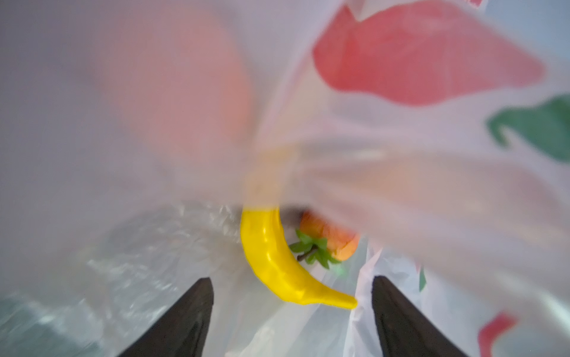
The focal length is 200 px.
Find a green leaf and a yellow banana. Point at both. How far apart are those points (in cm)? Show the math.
Green leaf: at (297, 246), depth ≈ 16.7 cm
Yellow banana: at (278, 269), depth ≈ 13.8 cm
Offset in the image plane ≈ 1.6 cm
Depth offset = 16.7 - 13.8 = 2.9 cm
Total distance = √(offset in the image plane² + depth offset²) = √(1.6² + 2.9²) = 3.3 cm
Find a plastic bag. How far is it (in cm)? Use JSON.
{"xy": [92, 140], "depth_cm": 9.2}
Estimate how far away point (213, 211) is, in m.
0.141
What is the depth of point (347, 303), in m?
0.171
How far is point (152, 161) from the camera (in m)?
0.109
